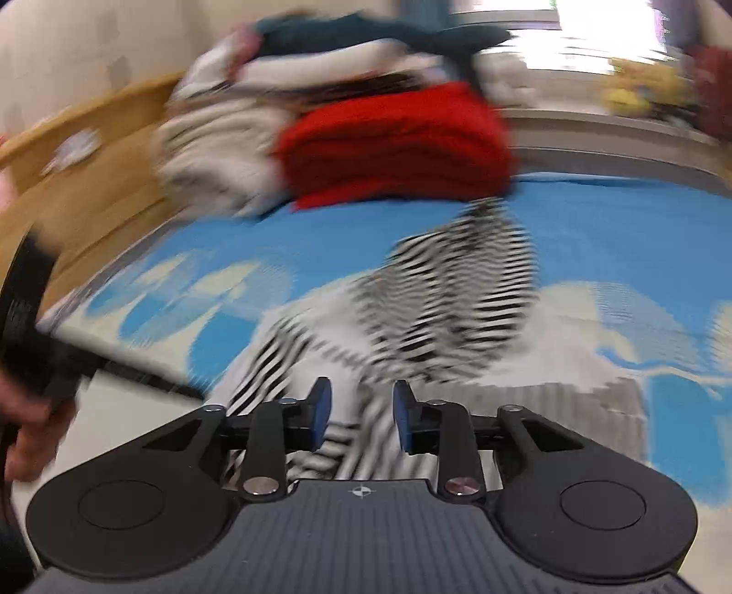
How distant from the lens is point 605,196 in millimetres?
610

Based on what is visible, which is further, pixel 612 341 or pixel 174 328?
pixel 174 328

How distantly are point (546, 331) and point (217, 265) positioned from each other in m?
0.675

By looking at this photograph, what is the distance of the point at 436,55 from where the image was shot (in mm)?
707

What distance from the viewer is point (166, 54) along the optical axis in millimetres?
1083

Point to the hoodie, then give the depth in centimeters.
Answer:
(448,297), 42.7 centimeters

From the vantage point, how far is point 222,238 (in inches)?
34.53

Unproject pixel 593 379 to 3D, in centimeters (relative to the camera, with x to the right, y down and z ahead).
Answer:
(23.3, 7.4, 28.2)

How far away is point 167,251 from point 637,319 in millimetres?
1135

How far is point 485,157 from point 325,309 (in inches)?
18.62

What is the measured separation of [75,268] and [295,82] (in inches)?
37.25

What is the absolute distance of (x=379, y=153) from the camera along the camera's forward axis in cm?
71.7

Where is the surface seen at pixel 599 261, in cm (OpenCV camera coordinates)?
(37.4, -7.0, 44.2)

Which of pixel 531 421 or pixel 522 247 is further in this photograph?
pixel 522 247

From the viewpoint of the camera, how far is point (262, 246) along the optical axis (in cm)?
76.2

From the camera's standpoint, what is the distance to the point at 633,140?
773 mm

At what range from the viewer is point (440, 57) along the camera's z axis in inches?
27.66

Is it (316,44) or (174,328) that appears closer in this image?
(174,328)
